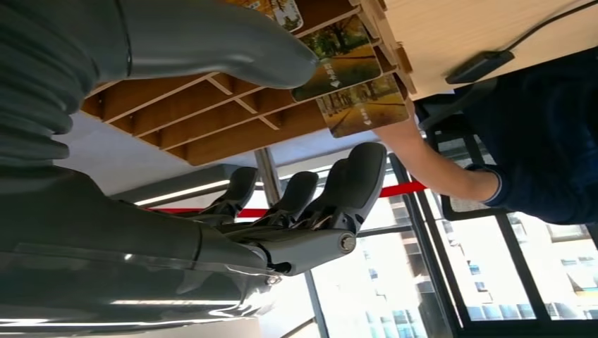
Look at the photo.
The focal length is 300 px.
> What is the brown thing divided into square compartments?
It looks like a wooden rack or tray split into compartments by thin slats.
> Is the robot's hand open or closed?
It's open.
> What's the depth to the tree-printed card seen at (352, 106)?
About 11.5 cm from the camera.
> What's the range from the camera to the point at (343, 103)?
Roughly 11.6 cm.
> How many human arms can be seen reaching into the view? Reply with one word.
One
